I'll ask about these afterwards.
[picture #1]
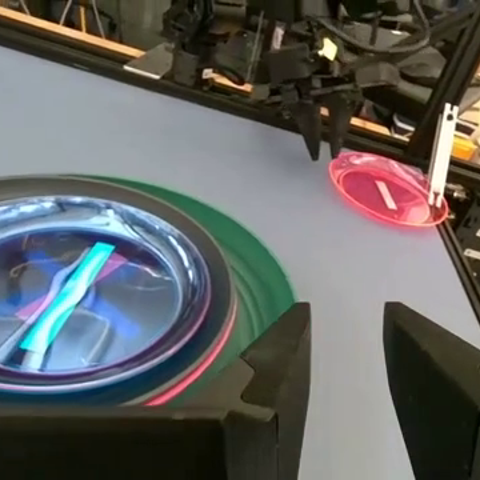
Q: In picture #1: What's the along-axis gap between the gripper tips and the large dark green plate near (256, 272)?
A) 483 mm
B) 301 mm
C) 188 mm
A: C
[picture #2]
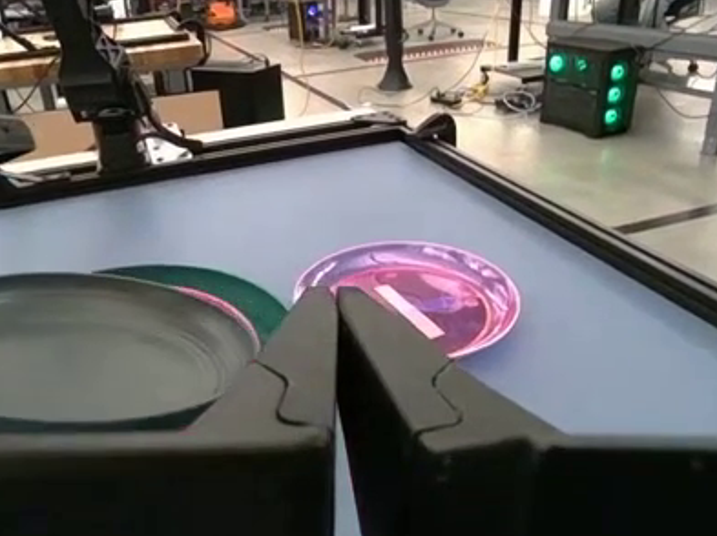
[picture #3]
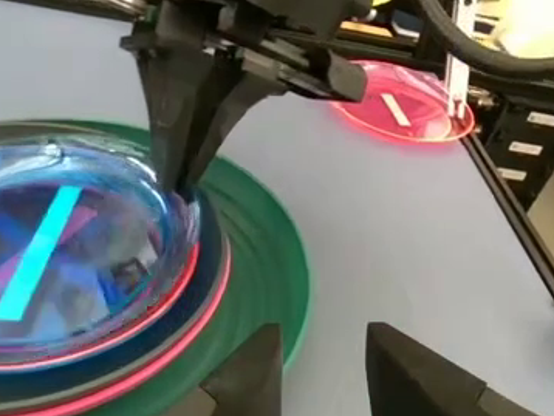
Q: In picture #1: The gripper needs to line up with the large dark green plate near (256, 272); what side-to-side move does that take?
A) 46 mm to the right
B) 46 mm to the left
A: B
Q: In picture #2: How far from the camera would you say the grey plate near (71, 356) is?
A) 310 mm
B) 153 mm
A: A
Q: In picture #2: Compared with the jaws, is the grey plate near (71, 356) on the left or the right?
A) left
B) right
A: A
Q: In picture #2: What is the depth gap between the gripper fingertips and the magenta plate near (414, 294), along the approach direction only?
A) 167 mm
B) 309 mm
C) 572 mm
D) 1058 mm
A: B
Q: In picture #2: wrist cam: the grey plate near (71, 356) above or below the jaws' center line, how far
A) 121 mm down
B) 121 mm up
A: A
